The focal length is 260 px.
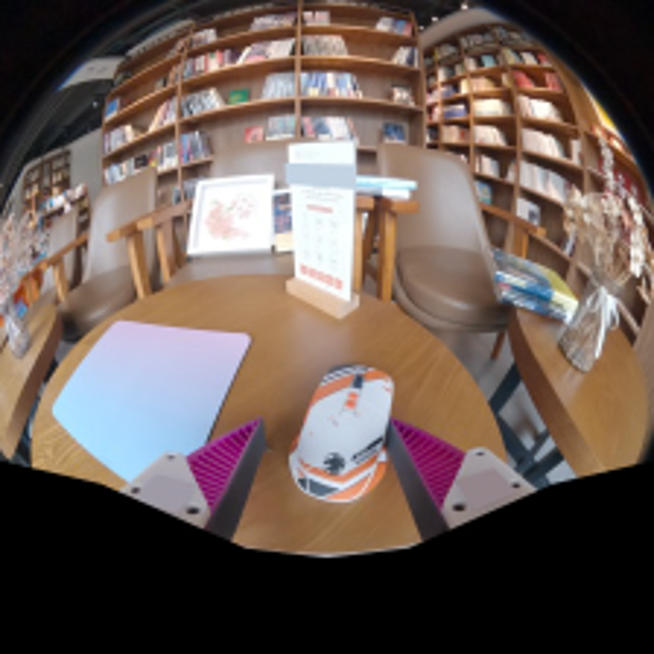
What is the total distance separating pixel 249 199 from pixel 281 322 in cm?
64.4

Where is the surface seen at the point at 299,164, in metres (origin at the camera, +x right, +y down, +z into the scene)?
(-0.034, -0.195, 0.264)

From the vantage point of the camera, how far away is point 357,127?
4.792ft

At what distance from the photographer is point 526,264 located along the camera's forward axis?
418mm

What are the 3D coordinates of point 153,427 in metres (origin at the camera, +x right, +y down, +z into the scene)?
(-0.163, 0.095, 0.183)

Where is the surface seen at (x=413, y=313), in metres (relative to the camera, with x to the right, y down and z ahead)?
(0.225, -0.032, 0.644)

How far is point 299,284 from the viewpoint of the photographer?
1.177 ft

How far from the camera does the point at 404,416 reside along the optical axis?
210 mm

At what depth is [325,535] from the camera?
0.129 meters

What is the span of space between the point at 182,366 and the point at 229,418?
0.092 m

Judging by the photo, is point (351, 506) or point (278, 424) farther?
point (278, 424)

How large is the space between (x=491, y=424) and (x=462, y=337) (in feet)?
3.614

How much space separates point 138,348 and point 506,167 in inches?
117.49

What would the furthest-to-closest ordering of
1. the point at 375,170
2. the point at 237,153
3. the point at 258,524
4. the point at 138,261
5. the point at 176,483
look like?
1. the point at 375,170
2. the point at 237,153
3. the point at 138,261
4. the point at 258,524
5. the point at 176,483

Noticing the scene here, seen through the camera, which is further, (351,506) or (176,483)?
(351,506)

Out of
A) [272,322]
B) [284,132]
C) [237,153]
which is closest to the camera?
[272,322]

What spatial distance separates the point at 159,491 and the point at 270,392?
169 millimetres

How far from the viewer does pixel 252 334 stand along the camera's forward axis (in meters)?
0.297

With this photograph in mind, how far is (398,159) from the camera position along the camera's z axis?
76.6 centimetres

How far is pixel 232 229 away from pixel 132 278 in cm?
40.0

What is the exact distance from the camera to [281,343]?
28.6cm

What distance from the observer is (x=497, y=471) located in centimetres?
7.2

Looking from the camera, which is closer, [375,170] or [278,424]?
[278,424]
